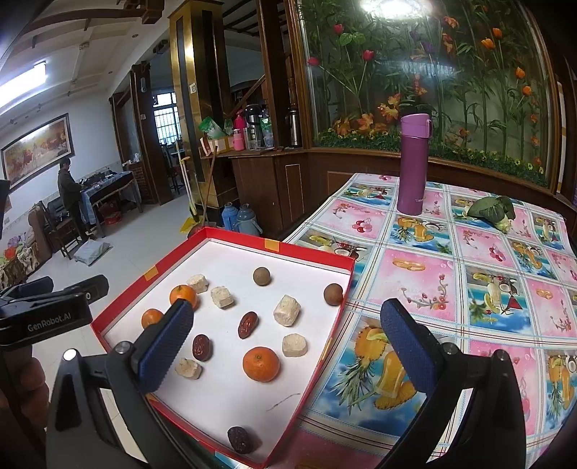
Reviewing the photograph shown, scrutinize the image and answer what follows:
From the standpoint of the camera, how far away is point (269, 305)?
0.258 m

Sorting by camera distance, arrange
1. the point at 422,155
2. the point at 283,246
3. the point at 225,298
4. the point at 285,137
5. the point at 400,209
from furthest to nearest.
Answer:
the point at 285,137 > the point at 400,209 > the point at 422,155 > the point at 283,246 > the point at 225,298

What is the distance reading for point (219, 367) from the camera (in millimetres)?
188

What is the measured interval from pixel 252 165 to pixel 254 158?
60 millimetres

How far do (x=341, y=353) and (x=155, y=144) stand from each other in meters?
3.892

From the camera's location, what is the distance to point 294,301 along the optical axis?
0.766ft

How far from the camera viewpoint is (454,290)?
0.792 feet

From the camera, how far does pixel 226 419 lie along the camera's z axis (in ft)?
0.466

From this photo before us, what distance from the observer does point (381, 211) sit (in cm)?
47.2

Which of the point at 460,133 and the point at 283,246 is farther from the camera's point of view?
the point at 460,133

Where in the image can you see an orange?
(152, 318)

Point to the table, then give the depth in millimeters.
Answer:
(451, 274), 267 millimeters

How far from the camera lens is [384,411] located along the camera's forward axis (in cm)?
13.7

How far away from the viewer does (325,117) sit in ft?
4.462

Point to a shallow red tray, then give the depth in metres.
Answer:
(308, 254), 0.312 metres

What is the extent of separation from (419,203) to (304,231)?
0.271 meters

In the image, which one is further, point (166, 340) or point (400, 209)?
point (400, 209)

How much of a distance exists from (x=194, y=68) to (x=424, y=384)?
2.329 metres

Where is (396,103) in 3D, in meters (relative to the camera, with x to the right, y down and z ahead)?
(0.660, -0.801, 1.023)

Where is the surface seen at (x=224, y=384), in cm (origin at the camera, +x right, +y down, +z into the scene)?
(-5.9, 13.9, 17.2)
